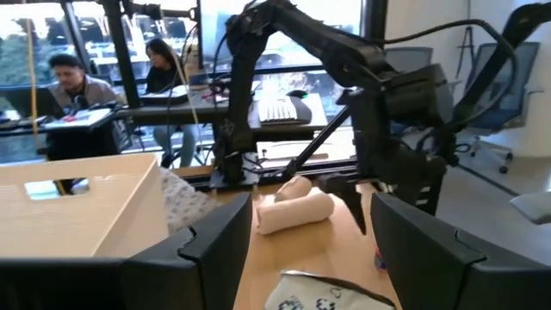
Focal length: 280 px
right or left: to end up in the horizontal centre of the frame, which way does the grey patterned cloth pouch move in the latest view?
right

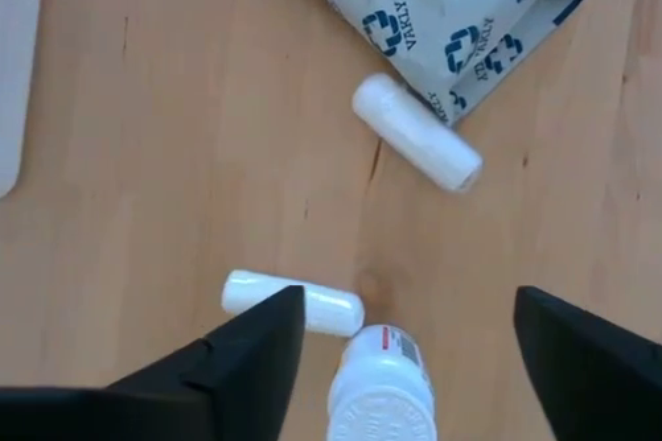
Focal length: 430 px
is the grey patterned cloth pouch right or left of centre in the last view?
right

